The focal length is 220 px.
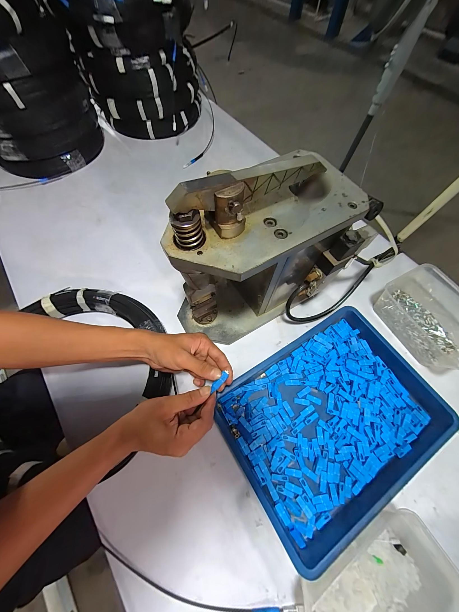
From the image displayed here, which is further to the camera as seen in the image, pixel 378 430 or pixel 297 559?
pixel 378 430

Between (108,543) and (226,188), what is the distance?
446 millimetres

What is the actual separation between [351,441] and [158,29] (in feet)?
2.979

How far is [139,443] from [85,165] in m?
0.713

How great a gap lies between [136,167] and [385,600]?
3.098ft

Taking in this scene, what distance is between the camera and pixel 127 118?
61.8 cm

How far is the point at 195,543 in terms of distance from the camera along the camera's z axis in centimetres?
28.6

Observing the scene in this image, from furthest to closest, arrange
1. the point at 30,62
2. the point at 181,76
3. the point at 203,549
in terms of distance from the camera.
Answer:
1. the point at 181,76
2. the point at 30,62
3. the point at 203,549

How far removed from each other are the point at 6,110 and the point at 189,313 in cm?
58.0

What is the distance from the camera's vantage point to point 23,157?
0.519 m

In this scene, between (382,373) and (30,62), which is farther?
(30,62)

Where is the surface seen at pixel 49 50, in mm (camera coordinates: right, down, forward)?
(-361, -511, 433)

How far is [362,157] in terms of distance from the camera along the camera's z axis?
1.280 m

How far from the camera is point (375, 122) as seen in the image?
1140 mm

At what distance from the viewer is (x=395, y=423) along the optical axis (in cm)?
34.6

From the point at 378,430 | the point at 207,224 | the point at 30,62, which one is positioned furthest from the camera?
the point at 30,62

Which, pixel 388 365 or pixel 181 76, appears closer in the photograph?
pixel 388 365

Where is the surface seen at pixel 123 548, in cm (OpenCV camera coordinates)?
(-13.5, 31.1, 27.6)

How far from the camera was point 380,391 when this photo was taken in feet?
1.196

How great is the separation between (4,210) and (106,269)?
0.321m

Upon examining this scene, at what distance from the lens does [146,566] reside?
273mm

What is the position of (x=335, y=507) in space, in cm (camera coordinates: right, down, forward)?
(14.8, 28.2, 30.2)

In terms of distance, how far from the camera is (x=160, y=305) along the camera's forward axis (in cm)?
44.1
